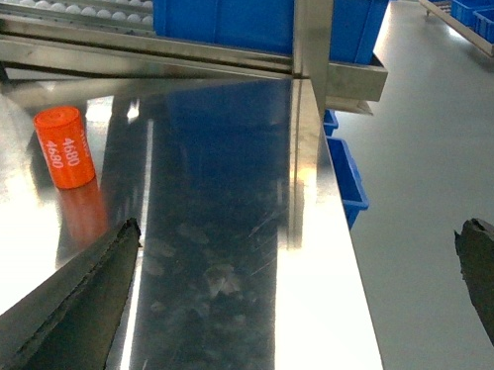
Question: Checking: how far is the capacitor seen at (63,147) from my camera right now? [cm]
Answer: 42

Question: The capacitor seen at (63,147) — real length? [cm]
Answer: 10

